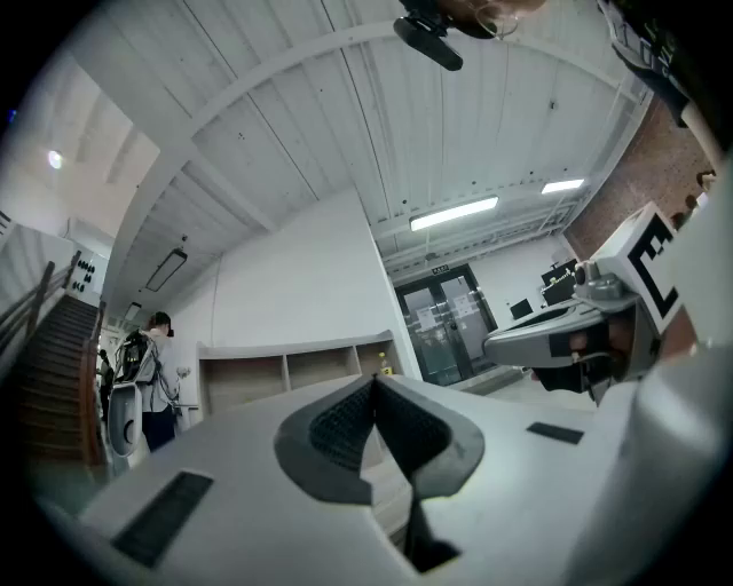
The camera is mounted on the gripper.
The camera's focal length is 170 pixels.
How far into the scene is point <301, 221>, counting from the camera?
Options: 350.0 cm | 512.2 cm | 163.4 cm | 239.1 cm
163.4 cm
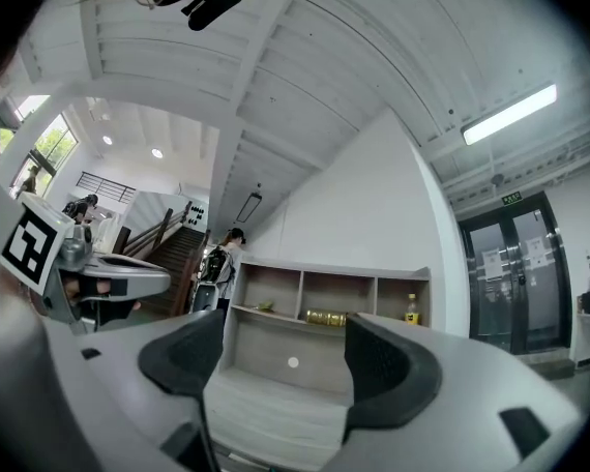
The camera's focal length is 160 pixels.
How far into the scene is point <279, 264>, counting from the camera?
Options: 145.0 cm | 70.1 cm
70.1 cm
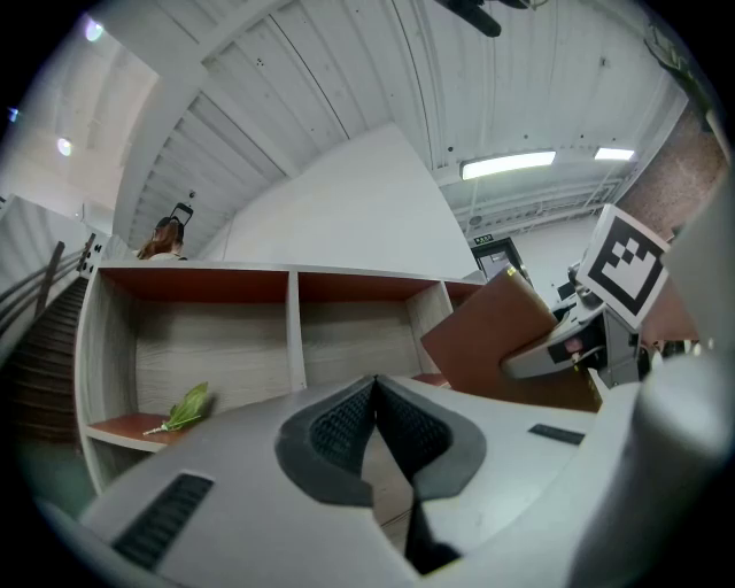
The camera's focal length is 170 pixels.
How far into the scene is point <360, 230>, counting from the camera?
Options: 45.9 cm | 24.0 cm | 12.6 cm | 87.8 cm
87.8 cm
